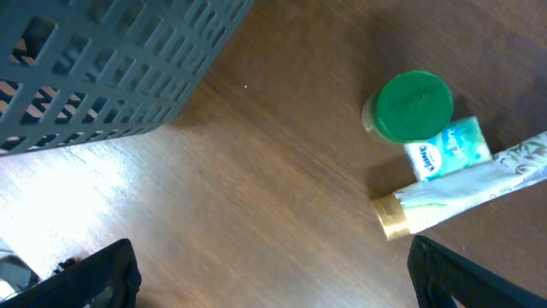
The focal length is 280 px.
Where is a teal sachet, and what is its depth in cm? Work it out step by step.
Location: (446, 149)
Endpoints: (412, 164), (482, 136)
Span in pixels = √((482 − 412)² + (164 − 136)²) = 75 px
Real span ≈ 7.7 cm
Depth = focal length × real span ÷ span in pixels = 280 × 7.7 ÷ 75 = 28.7 cm
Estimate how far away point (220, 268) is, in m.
0.377
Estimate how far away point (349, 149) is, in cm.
34.6
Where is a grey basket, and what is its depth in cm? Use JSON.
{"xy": [103, 68], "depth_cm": 18.7}
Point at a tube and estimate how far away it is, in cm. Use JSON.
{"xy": [466, 192], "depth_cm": 28.5}
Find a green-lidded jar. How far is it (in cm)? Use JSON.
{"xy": [414, 105], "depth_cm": 25.2}
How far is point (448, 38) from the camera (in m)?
0.325
